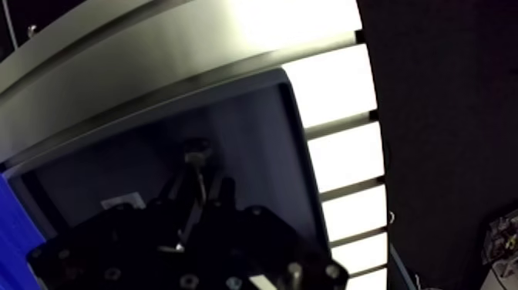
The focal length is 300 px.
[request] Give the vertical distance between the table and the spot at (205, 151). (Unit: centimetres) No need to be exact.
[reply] 2
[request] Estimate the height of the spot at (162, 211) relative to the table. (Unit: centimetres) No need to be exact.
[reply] 6
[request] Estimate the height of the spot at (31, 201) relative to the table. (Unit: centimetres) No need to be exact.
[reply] 3
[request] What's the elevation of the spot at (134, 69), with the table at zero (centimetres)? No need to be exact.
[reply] 0
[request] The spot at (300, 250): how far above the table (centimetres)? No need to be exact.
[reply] 9
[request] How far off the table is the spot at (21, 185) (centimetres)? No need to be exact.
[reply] 3
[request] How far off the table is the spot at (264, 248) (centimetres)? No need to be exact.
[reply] 8
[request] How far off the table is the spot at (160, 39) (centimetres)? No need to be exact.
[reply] 0
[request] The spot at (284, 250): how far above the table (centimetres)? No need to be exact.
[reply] 9
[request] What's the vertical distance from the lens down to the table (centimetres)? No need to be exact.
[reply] 16
